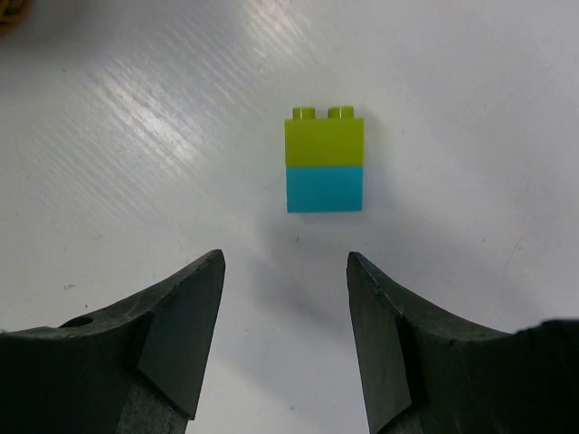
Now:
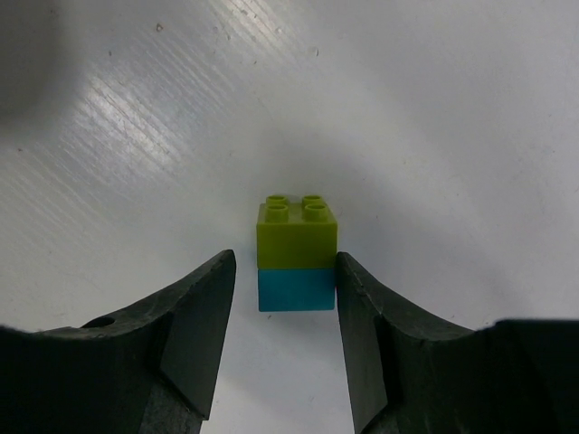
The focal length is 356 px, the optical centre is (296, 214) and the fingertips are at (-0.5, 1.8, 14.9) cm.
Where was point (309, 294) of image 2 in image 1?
[338, 193]
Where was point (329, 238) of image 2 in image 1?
[356, 135]
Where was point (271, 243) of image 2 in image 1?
[299, 140]
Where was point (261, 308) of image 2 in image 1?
[289, 209]
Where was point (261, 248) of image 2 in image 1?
[289, 146]
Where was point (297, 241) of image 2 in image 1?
[323, 139]
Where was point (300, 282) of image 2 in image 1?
[327, 179]
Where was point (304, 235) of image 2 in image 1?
[331, 132]
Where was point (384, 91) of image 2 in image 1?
out of view
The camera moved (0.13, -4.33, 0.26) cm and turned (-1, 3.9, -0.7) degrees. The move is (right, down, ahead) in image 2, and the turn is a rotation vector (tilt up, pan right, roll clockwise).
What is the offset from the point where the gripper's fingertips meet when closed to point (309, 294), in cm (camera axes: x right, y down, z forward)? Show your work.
Match in image 1: (338, 193)
Lens distortion: small
Without the rotation = (338, 193) rotated by (1, -3.9, 0.7) degrees = (314, 187)
Disparity in y = 187 - 294 = -107 px
Pixels from centre = 187 - 214 = -27 px
Depth = (focal length * move down - pixels from centre * move ahead) / disparity = (356 * (-4.33) - (-27) * 0.26) / (-107) = (-1541.48 - (-7.02)) / (-107) = -1534.46 / (-107) = 14.3 cm
Right of the camera = (x - centre x) * depth / focal length = (309 - 296) * 14.3 / 356 = 0.5 cm
Down from the camera = (y - centre y) * depth / focal length = (294 - 214) * 14.3 / 356 = 3.2 cm
Offset = (right, down, depth) - fingertips = (0.5, 3.2, 14.3) - (-0.5, 1.8, 14.9) = (1.0, 1.4, -0.6) cm
Between the fingers? yes
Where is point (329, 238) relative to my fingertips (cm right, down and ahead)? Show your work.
Match in image 1: (356, 135)
Lens distortion: small
Without the rotation = (356, 135) rotated by (1, -3.9, 0.7) degrees = (333, 130)
Disparity in y = 130 - 238 = -108 px
Pixels from centre = 130 - 214 = -84 px
Depth = (focal length * move down - pixels from centre * move ahead) / disparity = (356 * (-4.33) - (-84) * 0.26) / (-108) = (-1541.48 - (-21.84)) / (-108) = -1519.64 / (-108) = 14.1 cm
Right of the camera = (x - centre x) * depth / focal length = (329 - 296) * 14.1 / 356 = 1.3 cm
Down from the camera = (y - centre y) * depth / focal length = (238 - 214) * 14.1 / 356 = 1.0 cm
Offset = (right, down, depth) - fingertips = (1.3, 1.0, 14.1) - (-0.5, 1.8, 14.9) = (1.8, -0.8, -0.8) cm
Between the fingers? maybe
